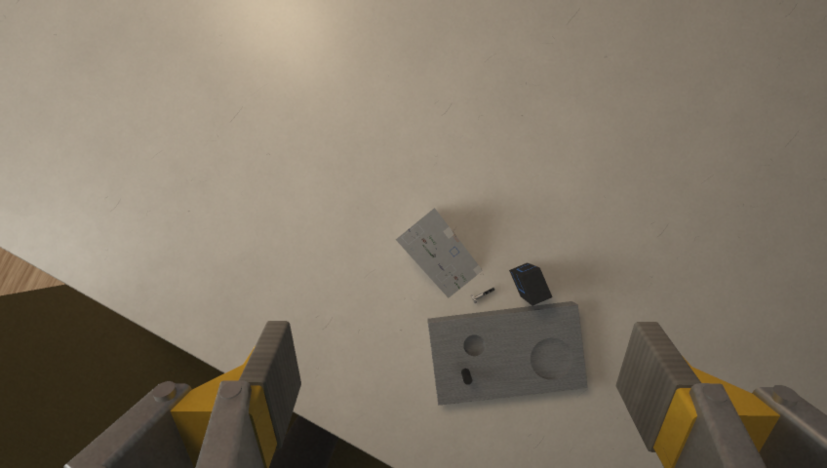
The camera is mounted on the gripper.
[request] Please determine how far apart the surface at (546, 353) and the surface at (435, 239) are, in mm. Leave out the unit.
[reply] 166
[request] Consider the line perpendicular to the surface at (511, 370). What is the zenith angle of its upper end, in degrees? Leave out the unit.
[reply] 0
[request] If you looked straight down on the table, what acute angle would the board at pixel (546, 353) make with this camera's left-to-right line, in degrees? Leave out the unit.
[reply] 7
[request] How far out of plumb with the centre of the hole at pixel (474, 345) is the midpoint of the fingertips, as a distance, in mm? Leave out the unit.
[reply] 96
